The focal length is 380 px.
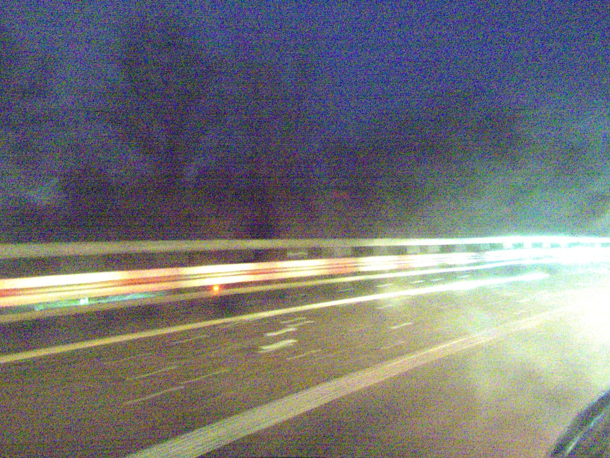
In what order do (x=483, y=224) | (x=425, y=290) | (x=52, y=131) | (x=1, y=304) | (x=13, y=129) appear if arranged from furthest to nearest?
(x=483, y=224), (x=52, y=131), (x=13, y=129), (x=425, y=290), (x=1, y=304)

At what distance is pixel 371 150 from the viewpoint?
2584 centimetres

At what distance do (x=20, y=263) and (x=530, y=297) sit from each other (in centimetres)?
931

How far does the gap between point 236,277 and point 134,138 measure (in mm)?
11432

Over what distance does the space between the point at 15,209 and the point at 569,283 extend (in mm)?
21505

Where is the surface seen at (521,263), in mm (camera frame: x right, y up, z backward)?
(7777, -1175, -14040)

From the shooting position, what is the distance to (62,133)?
22.9 m

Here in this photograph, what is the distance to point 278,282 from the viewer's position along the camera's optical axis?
692cm

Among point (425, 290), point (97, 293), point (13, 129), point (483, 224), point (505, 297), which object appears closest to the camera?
point (97, 293)

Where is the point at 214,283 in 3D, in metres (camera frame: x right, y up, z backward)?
(-1.47, -0.85, -6.10)

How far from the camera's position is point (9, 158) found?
18.0m

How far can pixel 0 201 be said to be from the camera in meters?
16.6

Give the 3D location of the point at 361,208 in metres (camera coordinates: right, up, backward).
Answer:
(4.51, 1.55, -30.49)

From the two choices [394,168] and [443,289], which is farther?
[394,168]

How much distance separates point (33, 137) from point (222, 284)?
18.9 metres

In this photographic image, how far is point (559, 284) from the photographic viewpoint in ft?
34.5

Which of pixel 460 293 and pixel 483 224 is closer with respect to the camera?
pixel 460 293

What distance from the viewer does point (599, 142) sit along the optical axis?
51.7 metres

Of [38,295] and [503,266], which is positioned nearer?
[38,295]

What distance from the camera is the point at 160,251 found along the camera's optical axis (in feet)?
19.2

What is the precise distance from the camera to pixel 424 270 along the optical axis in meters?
10.4

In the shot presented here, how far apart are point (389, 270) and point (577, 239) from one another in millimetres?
9518

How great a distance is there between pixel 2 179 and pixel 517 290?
71.8 ft
